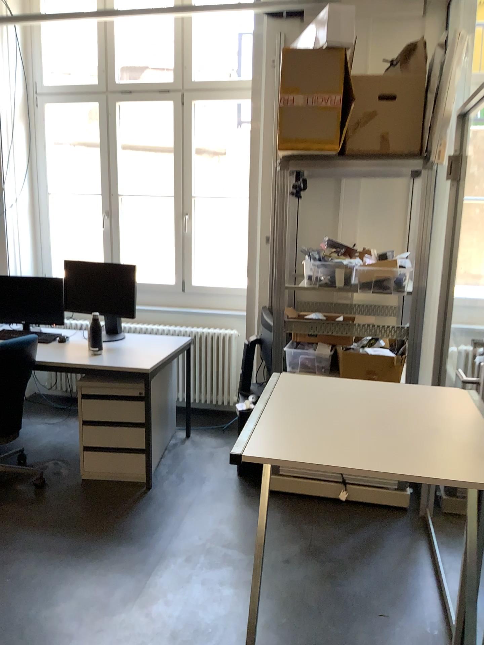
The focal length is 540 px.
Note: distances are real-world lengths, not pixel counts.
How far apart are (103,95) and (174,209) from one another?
1.04 metres

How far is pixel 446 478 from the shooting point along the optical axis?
103cm

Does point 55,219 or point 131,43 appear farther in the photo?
point 55,219

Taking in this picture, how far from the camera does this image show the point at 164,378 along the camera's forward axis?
352 centimetres

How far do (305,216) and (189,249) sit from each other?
126 centimetres

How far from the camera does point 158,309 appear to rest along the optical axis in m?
4.48

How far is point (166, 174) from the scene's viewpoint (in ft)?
14.2

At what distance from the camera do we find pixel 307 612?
2195 millimetres

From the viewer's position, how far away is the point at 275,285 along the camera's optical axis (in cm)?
294

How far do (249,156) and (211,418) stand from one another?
198 centimetres

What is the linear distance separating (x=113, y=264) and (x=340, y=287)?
163cm

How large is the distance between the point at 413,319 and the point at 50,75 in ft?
11.3

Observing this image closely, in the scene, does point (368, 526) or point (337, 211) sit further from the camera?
point (337, 211)

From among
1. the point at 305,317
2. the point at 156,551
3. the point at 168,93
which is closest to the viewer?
the point at 156,551

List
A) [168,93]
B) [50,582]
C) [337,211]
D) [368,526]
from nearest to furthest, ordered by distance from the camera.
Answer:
[50,582] < [368,526] < [337,211] < [168,93]

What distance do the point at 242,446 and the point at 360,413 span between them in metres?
0.37

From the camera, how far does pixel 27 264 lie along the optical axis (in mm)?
4383

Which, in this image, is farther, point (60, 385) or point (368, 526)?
point (60, 385)

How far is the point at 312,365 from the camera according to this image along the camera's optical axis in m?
2.80

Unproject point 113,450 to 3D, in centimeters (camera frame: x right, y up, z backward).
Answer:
(-76, -81, -321)

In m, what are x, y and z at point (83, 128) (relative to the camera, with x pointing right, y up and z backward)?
(-1.30, 1.54, -4.42)

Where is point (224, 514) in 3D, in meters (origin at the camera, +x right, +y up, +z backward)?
(-0.09, -1.06, -2.88)

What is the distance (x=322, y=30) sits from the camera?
241cm
